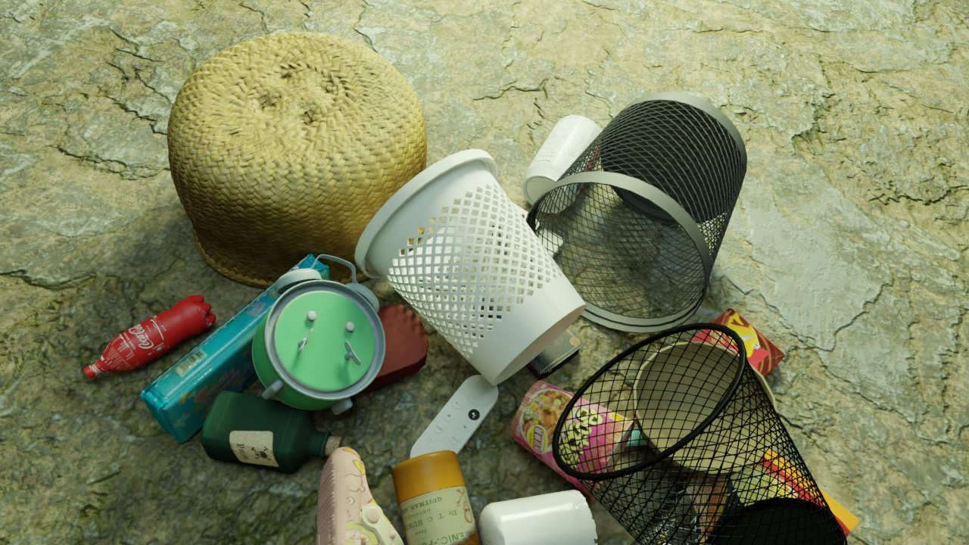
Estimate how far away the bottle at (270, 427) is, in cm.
70.9
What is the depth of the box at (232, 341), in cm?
74.7
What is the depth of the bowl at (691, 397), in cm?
76.0
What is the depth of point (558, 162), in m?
0.929
